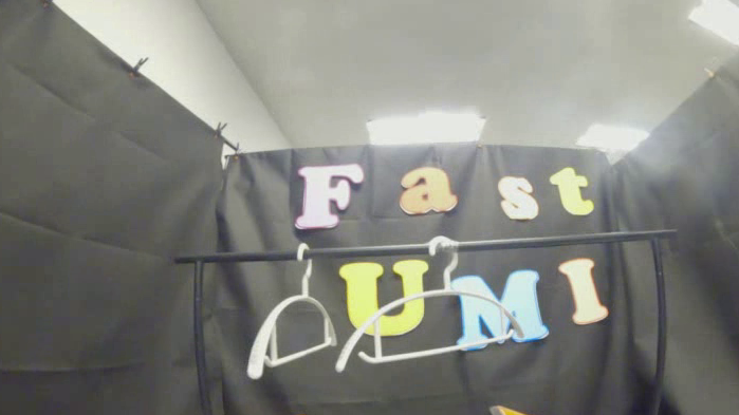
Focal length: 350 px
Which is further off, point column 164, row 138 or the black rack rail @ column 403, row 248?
point column 164, row 138
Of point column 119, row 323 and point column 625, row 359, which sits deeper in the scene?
point column 625, row 359
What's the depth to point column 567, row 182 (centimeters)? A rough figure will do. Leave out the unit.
141
